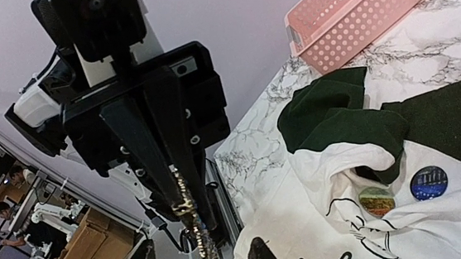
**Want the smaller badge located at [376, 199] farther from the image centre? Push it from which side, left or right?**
left

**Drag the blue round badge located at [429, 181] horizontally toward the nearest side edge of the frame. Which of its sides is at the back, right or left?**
left

